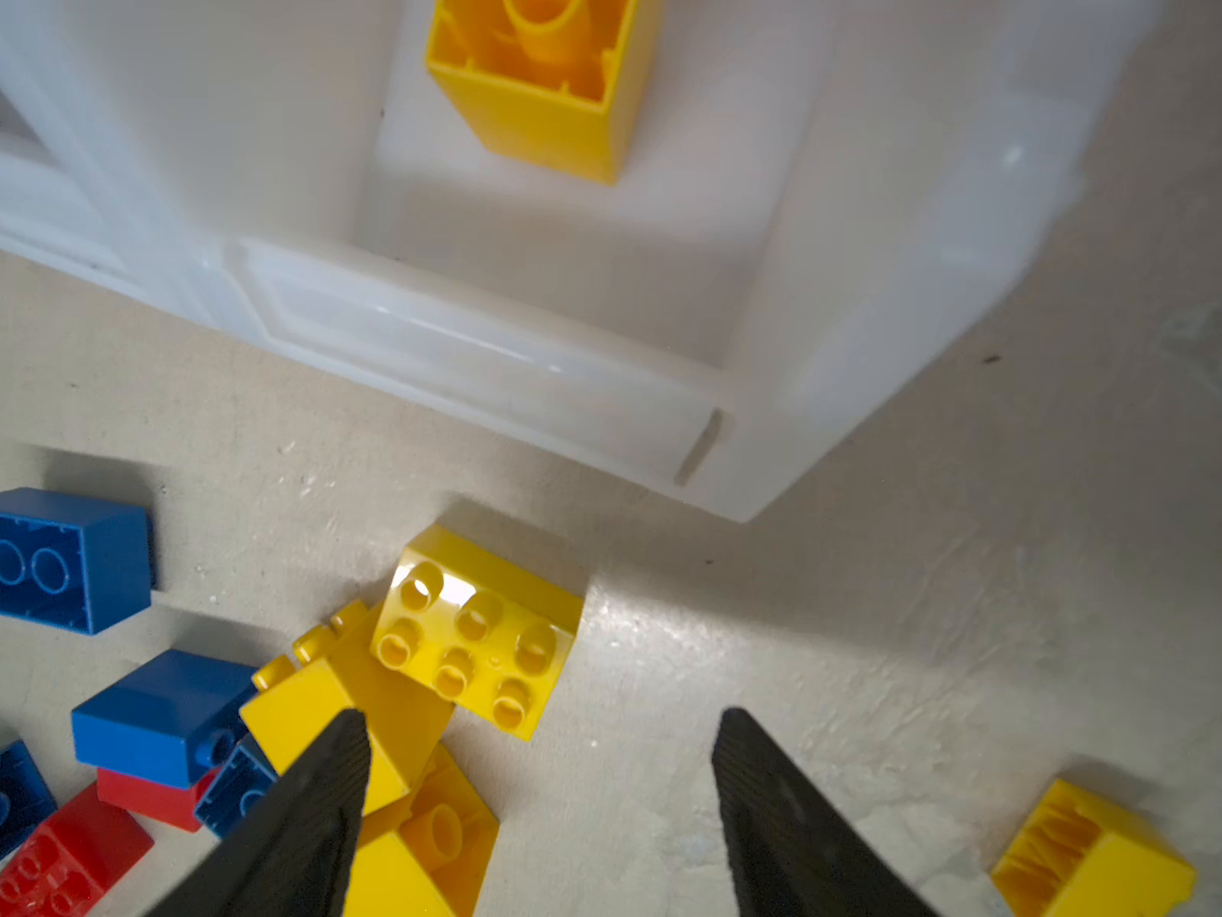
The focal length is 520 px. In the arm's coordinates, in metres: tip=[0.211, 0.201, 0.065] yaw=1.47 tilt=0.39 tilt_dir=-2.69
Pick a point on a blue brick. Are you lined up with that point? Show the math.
Blue brick: pixel (54, 552)
Where the gripper would land: (565, 654)
Offset right in the picture ~ -0.151 m
Offset up in the picture ~ 0.015 m
Picture right, in the arm's axes = (cos(yaw), sin(yaw)) = (cos(1.47), sin(1.47)) = (0.101, 0.995)
Picture up, in the arm's axes = (-sin(yaw), cos(yaw)) = (-0.995, 0.101)
Move = offset right * picture right + offset up * picture up = -0.151 * (0.101, 0.995) + 0.015 * (-0.995, 0.101) = (-0.030, -0.149) m
Target = tip + move = (0.211, 0.201) + (-0.030, -0.149) = (0.181, 0.052) m
Distance to move = sqrt((-0.030)**2 + (-0.149)**2) = 0.152 m
Lined up (within 0.02 m)? 0.152 >= 0.02, so no
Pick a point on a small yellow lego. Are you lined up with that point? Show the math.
Small yellow lego: pixel (1087, 861)
Where the gripper would land: (565, 654)
Offset right in the picture ~ 0.117 m
Offset up in the picture ~ -0.038 m
Picture right, in the arm's axes = (cos(yaw), sin(yaw)) = (cos(1.47), sin(1.47)) = (0.101, 0.995)
Picture up, in the arm's axes = (-sin(yaw), cos(yaw)) = (-0.995, 0.101)
Move = offset right * picture right + offset up * picture up = 0.117 * (0.101, 0.995) + (-0.038) * (-0.995, 0.101) = (0.050, 0.113) m
Target = tip + move = (0.211, 0.201) + (0.050, 0.113) = (0.261, 0.314) m
Distance to move = sqrt(0.050**2 + 0.113**2) = 0.124 m
Lined up (within 0.02 m)? 0.124 >= 0.02, so no
